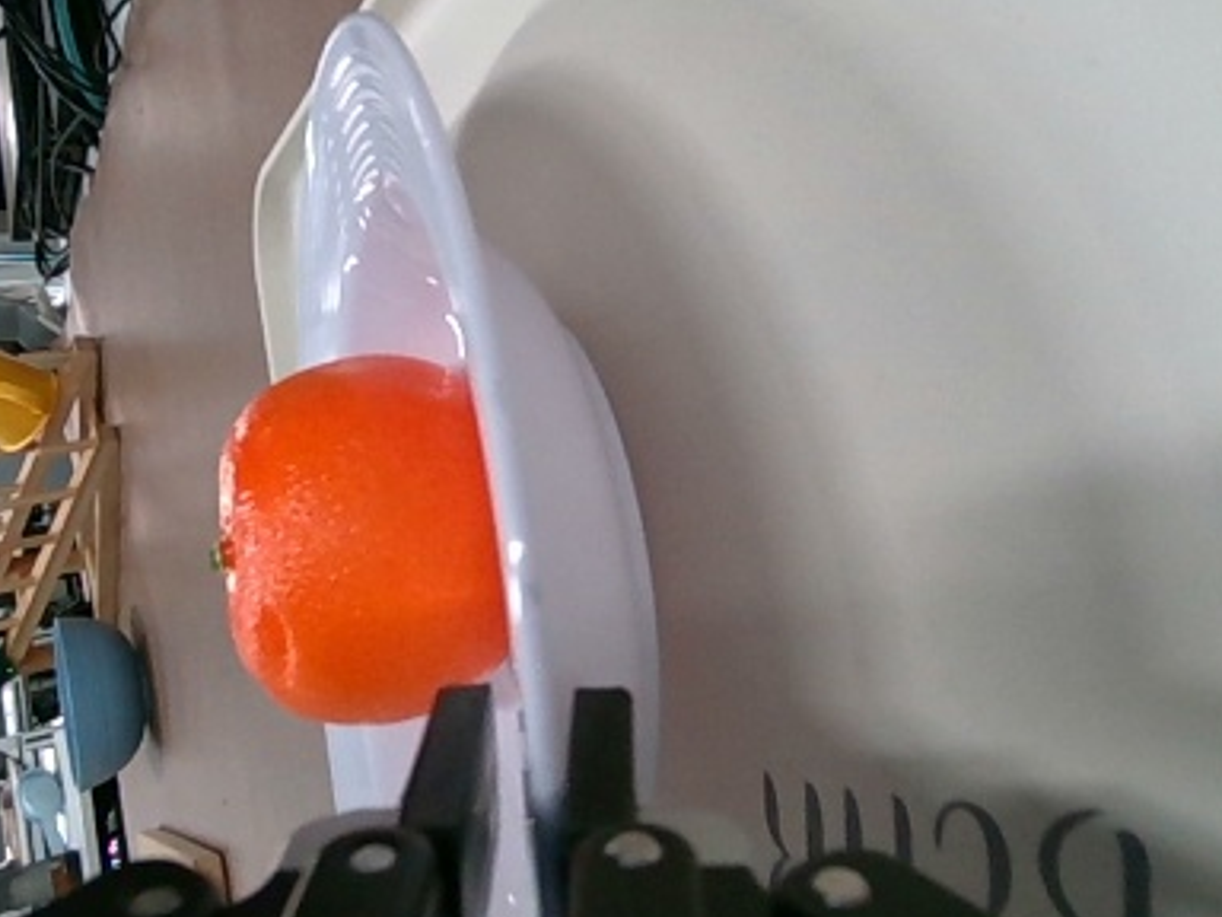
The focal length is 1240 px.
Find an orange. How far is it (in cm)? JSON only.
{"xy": [361, 546], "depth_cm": 20.9}
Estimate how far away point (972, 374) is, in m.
0.154
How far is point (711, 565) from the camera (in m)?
0.210
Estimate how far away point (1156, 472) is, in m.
0.132
